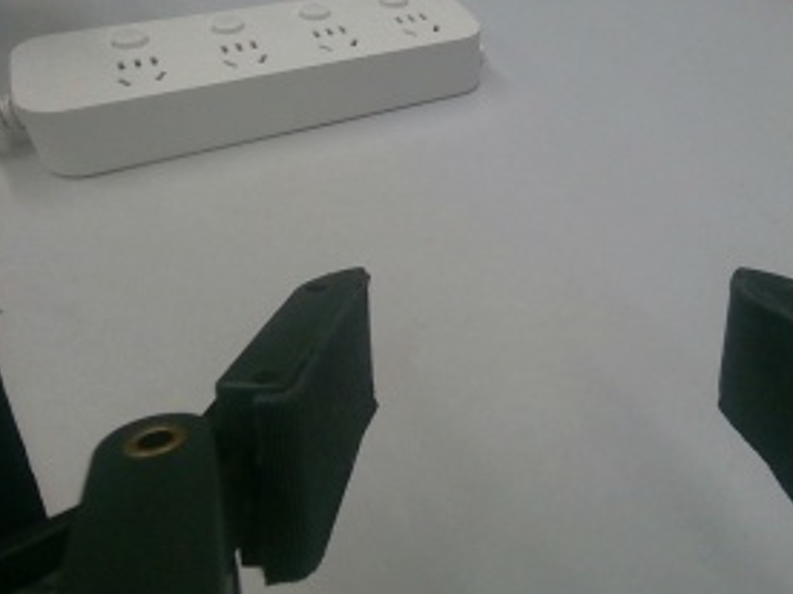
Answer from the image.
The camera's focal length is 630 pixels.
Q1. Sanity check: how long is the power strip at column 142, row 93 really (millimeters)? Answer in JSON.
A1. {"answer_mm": 196}

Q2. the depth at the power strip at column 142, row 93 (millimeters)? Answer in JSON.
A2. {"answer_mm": 248}

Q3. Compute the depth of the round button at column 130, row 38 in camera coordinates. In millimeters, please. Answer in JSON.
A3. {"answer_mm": 275}

